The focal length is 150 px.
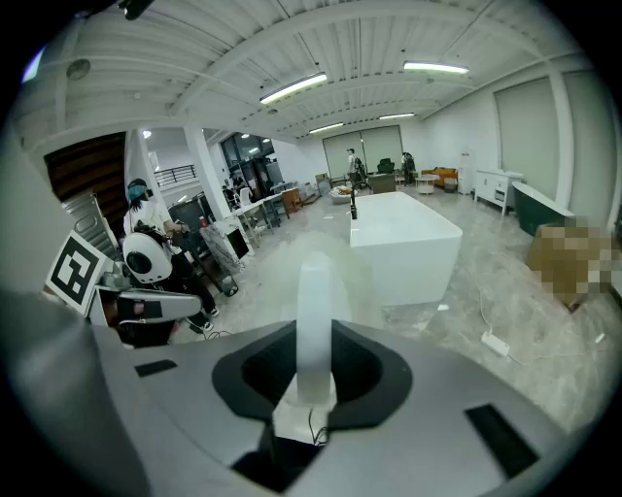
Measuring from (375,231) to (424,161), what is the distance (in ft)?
20.186

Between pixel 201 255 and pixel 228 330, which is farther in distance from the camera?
pixel 201 255

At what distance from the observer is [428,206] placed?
2662 mm

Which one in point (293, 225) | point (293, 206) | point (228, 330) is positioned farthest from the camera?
point (293, 206)

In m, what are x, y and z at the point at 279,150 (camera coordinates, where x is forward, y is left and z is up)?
(6.137, 1.668, 4.754)

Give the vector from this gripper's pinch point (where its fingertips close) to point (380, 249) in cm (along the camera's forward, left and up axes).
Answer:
(72.8, -40.1, 5.6)

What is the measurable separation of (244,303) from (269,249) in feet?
4.013

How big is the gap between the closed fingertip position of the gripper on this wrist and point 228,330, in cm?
149.9

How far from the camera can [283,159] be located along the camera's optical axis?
20.762ft

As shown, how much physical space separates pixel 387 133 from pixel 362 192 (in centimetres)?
318.1

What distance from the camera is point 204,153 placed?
1.881m

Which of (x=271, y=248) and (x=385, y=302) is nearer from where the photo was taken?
(x=385, y=302)

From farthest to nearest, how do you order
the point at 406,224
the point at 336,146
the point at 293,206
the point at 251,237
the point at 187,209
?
1. the point at 336,146
2. the point at 293,206
3. the point at 251,237
4. the point at 187,209
5. the point at 406,224

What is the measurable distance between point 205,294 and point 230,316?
357mm

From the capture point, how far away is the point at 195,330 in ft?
3.803

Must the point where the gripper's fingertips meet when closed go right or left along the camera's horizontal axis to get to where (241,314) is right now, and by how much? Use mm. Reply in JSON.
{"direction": "left", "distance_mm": 729}

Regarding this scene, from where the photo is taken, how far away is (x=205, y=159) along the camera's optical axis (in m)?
1.916

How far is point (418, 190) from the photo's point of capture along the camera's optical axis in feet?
11.717

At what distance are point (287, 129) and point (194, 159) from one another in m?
3.695

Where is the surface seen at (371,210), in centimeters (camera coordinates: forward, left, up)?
(137.6, -56.7, 40.0)

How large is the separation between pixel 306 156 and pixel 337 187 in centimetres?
312.6

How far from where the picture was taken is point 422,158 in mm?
4432

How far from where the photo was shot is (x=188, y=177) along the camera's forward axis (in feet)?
19.968

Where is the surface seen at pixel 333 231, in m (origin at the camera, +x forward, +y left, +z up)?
(2.551, -0.341, 0.333)

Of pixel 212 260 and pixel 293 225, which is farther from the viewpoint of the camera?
pixel 293 225

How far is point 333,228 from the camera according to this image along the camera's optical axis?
8.772 ft

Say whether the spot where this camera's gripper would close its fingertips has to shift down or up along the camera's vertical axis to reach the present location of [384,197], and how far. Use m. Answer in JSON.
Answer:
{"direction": "up", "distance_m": 0.725}
